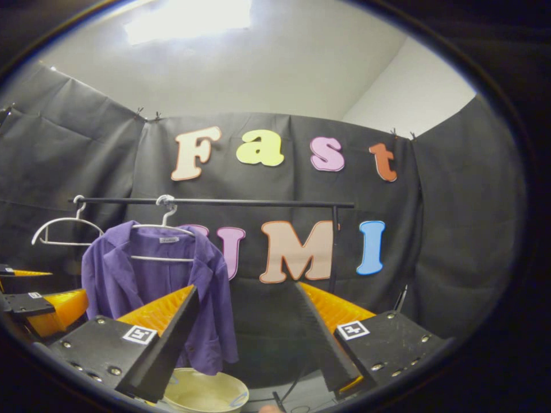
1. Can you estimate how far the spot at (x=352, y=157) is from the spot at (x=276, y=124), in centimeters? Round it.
~48 cm.
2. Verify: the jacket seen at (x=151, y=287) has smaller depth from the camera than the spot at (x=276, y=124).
Yes.
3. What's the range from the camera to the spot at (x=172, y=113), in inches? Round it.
~42 in.
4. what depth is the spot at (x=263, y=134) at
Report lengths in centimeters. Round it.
~95 cm.
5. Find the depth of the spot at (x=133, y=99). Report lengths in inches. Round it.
~32 in.
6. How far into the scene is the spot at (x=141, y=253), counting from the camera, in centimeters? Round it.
~37 cm.
